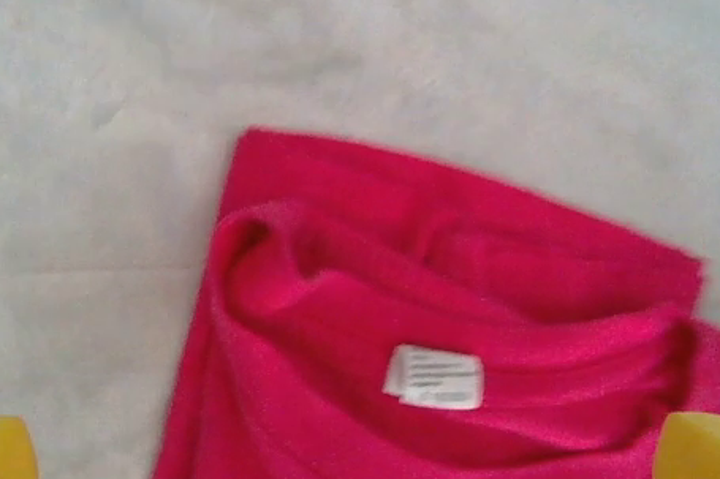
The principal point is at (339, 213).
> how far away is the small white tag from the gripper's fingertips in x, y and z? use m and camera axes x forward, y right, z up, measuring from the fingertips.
(0.102, 0.029, -0.017)
